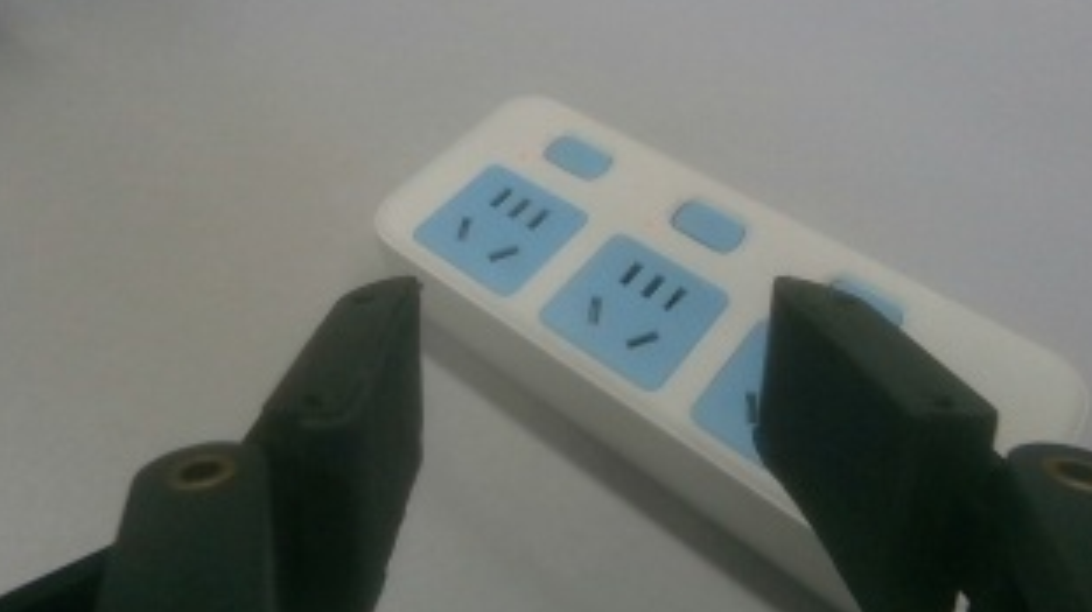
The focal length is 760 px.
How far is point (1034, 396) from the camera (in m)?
0.16
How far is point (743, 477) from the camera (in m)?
0.16
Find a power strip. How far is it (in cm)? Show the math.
Location: (596, 260)
Edge pixels: (631, 461), (798, 224)
Apparent span = √((798 − 631)² + (461 − 224)²) = 290 px
Physical span ≈ 7.4 cm
Depth = focal length × physical span / apparent span = 760 × 7.4 / 290 = 19.4 cm
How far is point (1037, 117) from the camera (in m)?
0.26
